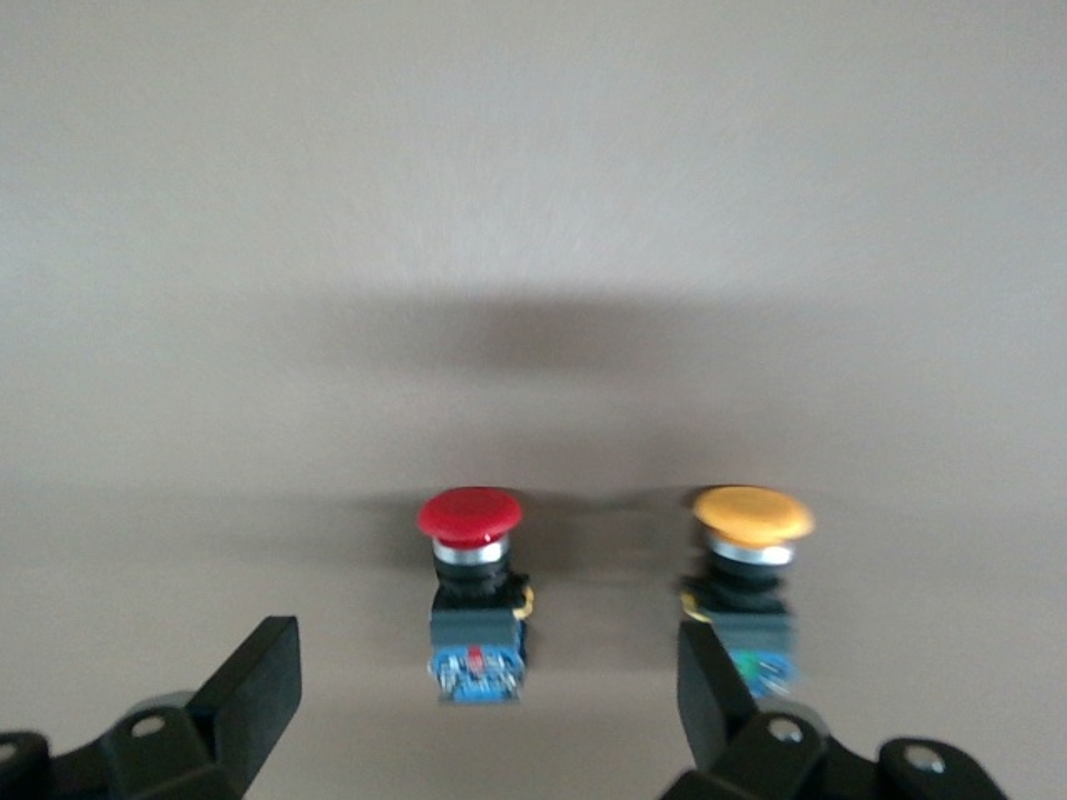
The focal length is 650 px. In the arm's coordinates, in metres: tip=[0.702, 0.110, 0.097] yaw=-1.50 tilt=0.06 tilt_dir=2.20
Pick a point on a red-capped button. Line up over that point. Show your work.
Red-capped button: pixel (469, 515)
Spot straight below the gripper: (518, 526)
Gap right in the picture ≈ -0.019 m
Gap up in the picture ≈ 0.005 m
Picture right, in the arm's axes = (cos(yaw), sin(yaw)) = (cos(-1.50), sin(-1.50)) = (0.071, -0.997)
Picture up, in the arm's axes = (-sin(yaw), cos(yaw)) = (0.997, 0.071)
Move = gap right × picture right + gap up × picture up = -0.019 × (0.071, -0.997) + 0.005 × (0.997, 0.071) = (0.004, 0.019) m
Goal = tip + move = (0.702, 0.110) + (0.004, 0.019) = (0.706, 0.129) m
Length of the move = √(0.004² + 0.019²) = 0.019 m
Lined up before the move (within 0.02 m)? 0.019 < 0.02, so yes
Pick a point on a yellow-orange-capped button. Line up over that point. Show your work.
Yellow-orange-capped button: pixel (754, 519)
Spot straight below the gripper: (518, 526)
Gap right in the picture ≈ 0.088 m
Gap up in the picture ≈ 0.005 m
Picture right, in the arm's axes = (cos(yaw), sin(yaw)) = (cos(-1.50), sin(-1.50)) = (0.071, -0.997)
Picture up, in the arm's axes = (-sin(yaw), cos(yaw)) = (0.997, 0.071)
Move = gap right × picture right + gap up × picture up = 0.088 × (0.071, -0.997) + 0.005 × (0.997, 0.071) = (0.011, -0.087) m
Goal = tip + move = (0.702, 0.110) + (0.011, -0.087) = (0.713, 0.023) m
Length of the move = √(0.011² + (-0.087)²) = 0.088 m
Lined up before the move (within 0.02 m)? 0.088 ≥ 0.02, so no
